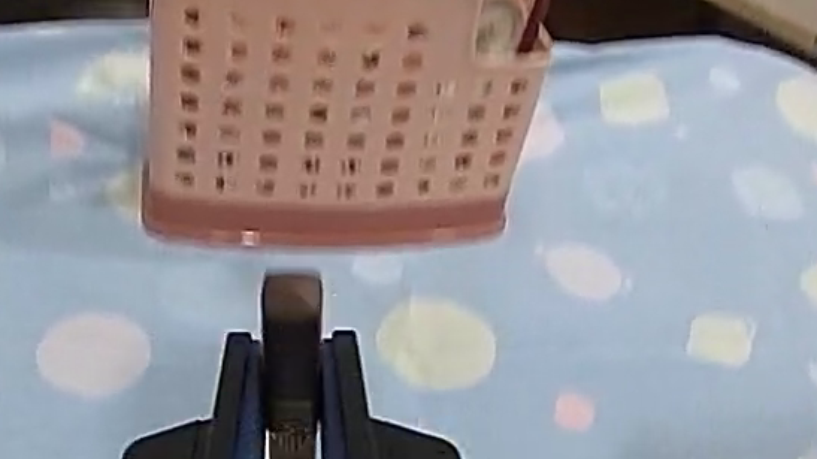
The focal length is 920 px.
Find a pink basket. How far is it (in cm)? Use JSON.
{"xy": [344, 88], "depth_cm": 39.9}
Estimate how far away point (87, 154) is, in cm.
47.1
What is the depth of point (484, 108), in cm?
42.0
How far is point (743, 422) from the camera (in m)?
0.38
